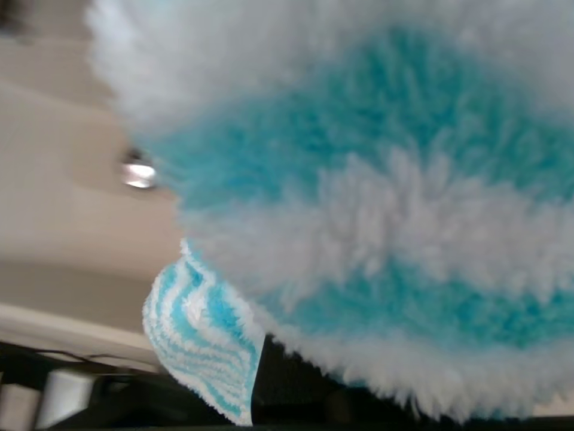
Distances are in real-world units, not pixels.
Q1. How far do you reckon the point at (89,131) is from the point at (1,161)? Roughly is fine. Answer in a sentence.
A1. In the real scene, the point at (89,131) and the point at (1,161) are separated by 0.13 m, point to point.

Q2. From the camera, how far is the point at (37,155)? Roughly is fine. Answer in a sentence.
A2. The camera's distance to the point at (37,155) comes out to 0.59 m.

Q3. How far away from the viewer does the point at (1,161) sit? Roughly is fine. Answer in a sentence.
A3. Seen from the camera, the point at (1,161) lies at a depth of 0.58 m.

Q4. how far away is the point at (65,49) from the camera in this shot
Roughly is fine. Answer in a sentence.
A4. The camera depth at the point at (65,49) is 0.47 m.

